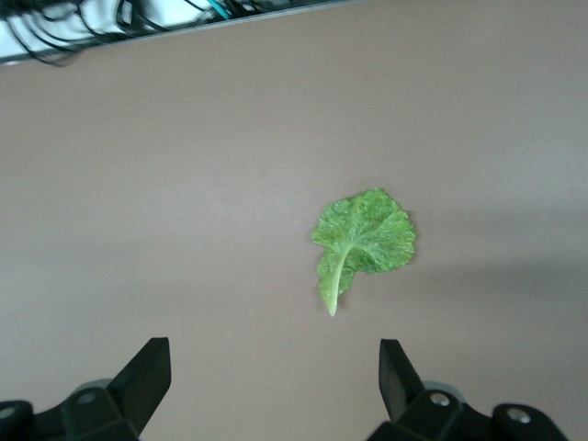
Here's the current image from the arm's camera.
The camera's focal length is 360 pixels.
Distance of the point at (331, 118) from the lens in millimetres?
Approx. 482 millimeters.
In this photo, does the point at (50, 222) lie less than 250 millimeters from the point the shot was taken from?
No.
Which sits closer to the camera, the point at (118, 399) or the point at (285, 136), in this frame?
The point at (118, 399).
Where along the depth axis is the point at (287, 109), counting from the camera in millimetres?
Approx. 494 millimeters.
